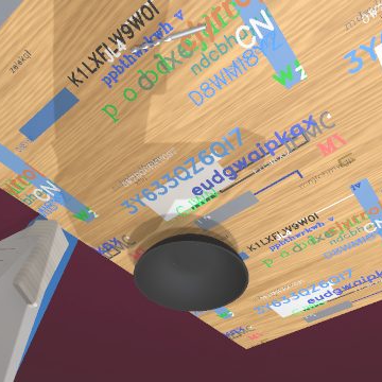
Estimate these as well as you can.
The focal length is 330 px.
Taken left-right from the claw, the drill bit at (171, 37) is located 5.1 centimetres left.
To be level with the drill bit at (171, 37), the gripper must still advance 21.7 centimetres.
